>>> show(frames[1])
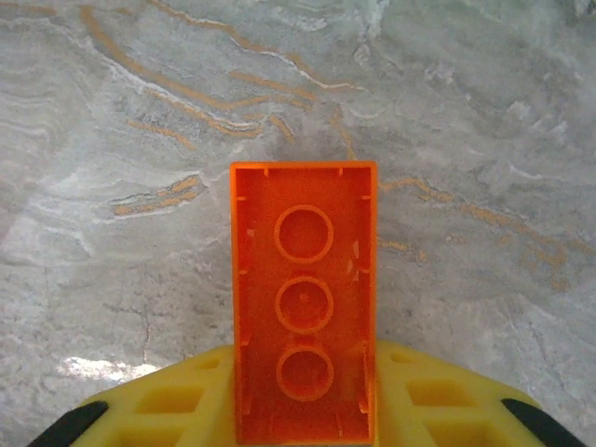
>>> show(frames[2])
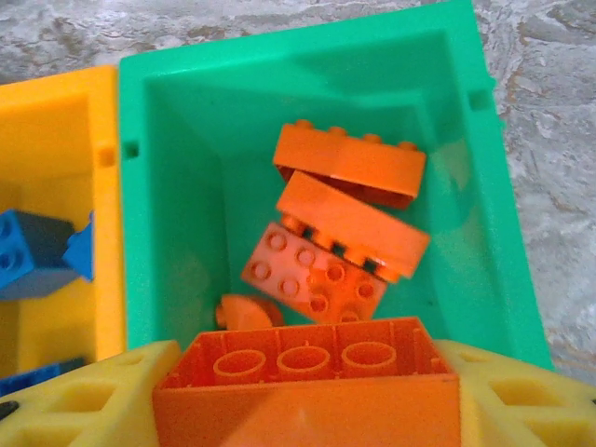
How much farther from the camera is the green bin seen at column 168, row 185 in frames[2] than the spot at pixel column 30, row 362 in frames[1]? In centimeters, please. 3.6
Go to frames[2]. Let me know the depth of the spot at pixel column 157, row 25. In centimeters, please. 21.8
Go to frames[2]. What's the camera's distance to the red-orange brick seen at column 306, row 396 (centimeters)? 6.3
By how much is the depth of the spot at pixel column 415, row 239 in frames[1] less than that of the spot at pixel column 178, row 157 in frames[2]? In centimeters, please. 4.8
